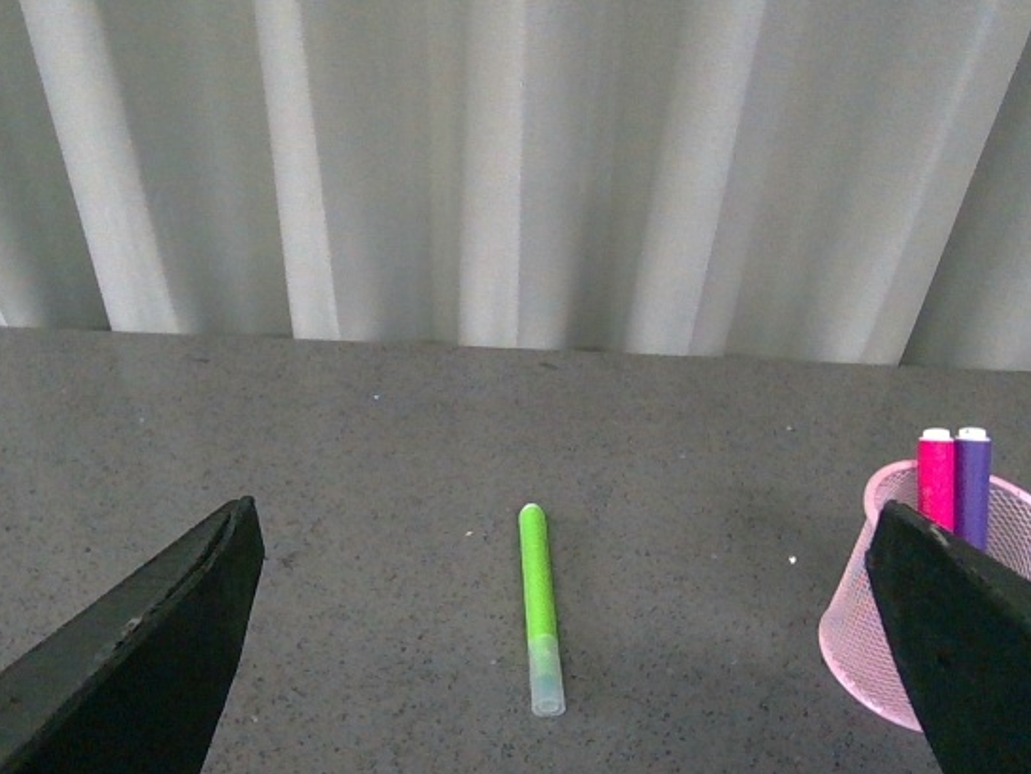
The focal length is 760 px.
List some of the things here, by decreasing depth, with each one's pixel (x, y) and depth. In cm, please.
1. green marker: [545, 672]; 37.1 cm
2. pink marker: [935, 447]; 35.5 cm
3. purple marker: [973, 445]; 34.3 cm

